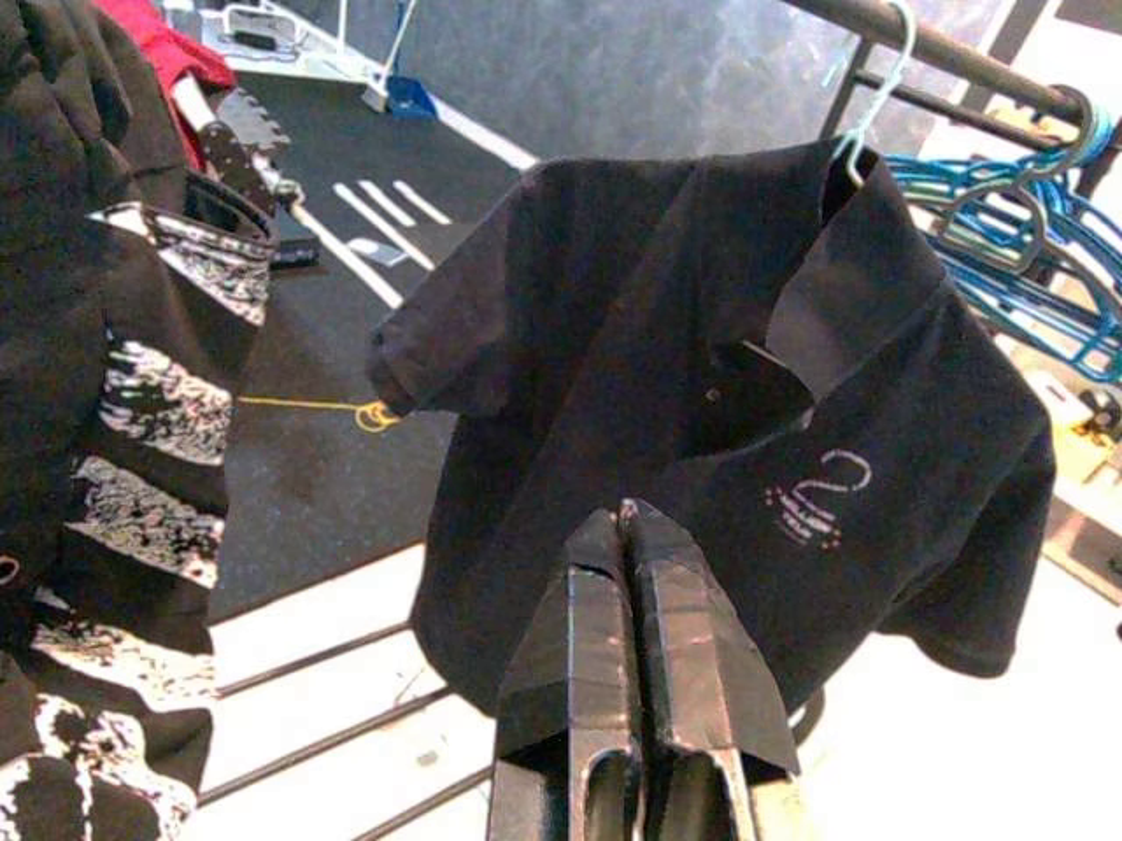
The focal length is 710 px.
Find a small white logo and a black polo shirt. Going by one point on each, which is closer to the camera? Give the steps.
Small white logo: pixel (803, 517), depth ≈ 51.9 cm
Black polo shirt: pixel (733, 342), depth ≈ 45.9 cm
Depths: 45.9 < 51.9
Closer to the camera: black polo shirt
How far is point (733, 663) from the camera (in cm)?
7.4
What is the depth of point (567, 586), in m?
0.084
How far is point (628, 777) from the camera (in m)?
0.065
